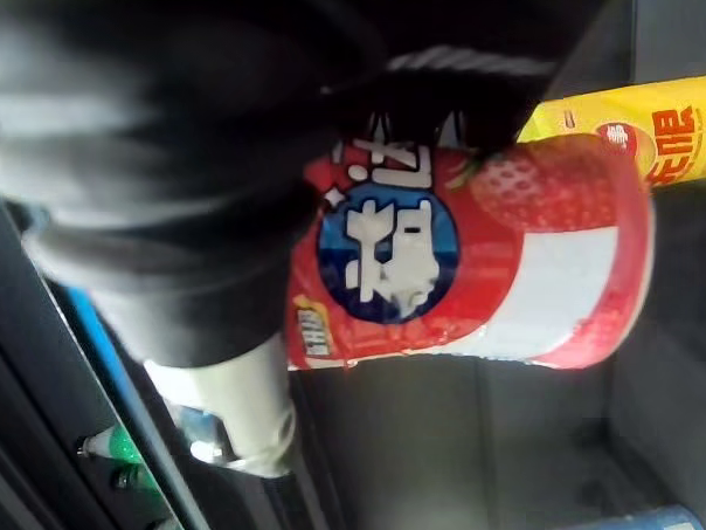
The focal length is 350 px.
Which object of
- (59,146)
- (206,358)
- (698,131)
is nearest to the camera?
(59,146)

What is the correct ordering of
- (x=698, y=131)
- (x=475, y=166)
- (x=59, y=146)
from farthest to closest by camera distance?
(x=698, y=131)
(x=475, y=166)
(x=59, y=146)

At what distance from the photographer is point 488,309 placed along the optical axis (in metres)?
0.09

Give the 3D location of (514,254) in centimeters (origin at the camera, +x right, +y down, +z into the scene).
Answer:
(3.8, -0.2, 8.3)

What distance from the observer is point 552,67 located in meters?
0.08

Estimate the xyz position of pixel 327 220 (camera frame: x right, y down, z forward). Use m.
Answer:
(-0.006, -0.010, 0.080)

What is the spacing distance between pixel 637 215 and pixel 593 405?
56.7 cm

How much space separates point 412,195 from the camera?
3.32 inches

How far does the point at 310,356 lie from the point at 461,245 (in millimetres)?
46

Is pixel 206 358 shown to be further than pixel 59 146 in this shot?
Yes

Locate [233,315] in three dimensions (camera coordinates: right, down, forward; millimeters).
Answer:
(-21, 9, 63)

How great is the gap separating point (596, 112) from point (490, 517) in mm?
642

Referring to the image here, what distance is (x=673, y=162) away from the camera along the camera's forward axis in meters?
0.22

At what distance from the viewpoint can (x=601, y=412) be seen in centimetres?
52.2

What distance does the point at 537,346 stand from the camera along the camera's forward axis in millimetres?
89

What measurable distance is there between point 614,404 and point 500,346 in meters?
0.57

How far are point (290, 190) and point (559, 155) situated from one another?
0.07 metres

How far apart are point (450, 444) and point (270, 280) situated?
56.5cm

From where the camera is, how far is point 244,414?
7.5 cm

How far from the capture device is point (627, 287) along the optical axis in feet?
0.27

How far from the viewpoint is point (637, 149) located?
0.704 ft

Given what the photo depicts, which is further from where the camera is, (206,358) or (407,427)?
(407,427)

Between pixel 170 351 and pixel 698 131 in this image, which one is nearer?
pixel 170 351
